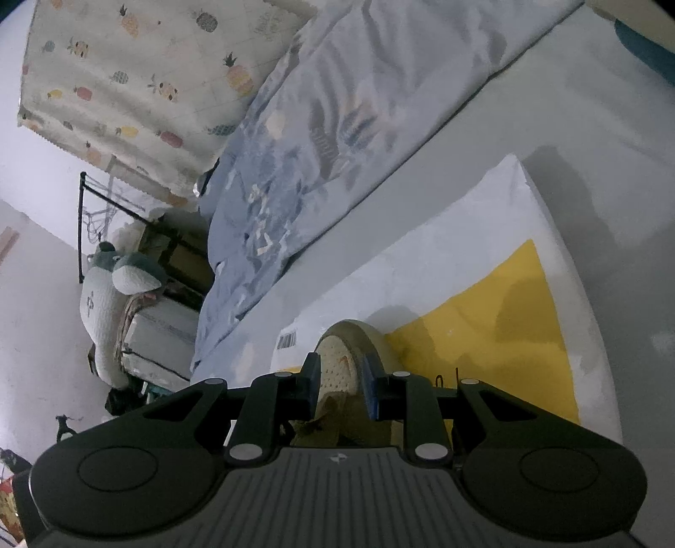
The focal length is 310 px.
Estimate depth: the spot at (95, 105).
97.8 centimeters or so.
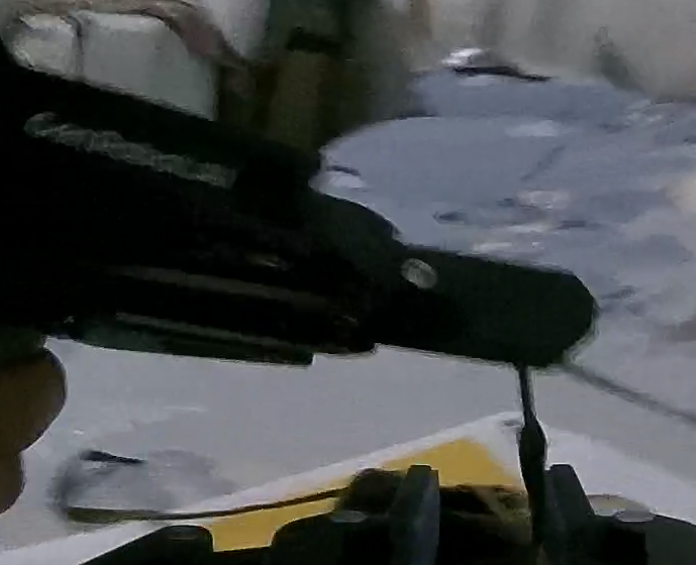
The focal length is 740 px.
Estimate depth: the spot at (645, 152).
97.2 centimeters or so.
